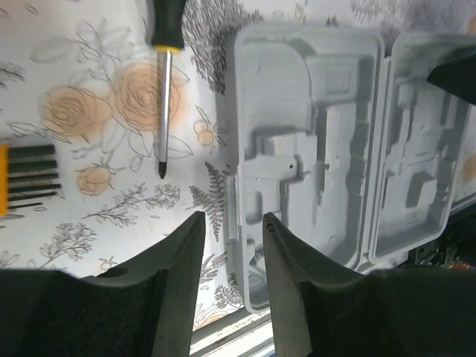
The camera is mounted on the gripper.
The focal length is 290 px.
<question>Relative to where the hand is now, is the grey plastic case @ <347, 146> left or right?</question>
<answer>right</answer>
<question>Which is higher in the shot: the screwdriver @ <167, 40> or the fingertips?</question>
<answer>the screwdriver @ <167, 40></answer>
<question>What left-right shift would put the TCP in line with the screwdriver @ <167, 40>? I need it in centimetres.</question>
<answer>3.4 cm left</answer>
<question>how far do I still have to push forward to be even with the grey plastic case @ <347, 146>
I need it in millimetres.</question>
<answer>94 mm</answer>
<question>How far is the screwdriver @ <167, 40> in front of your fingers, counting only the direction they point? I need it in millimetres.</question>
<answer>73 mm</answer>
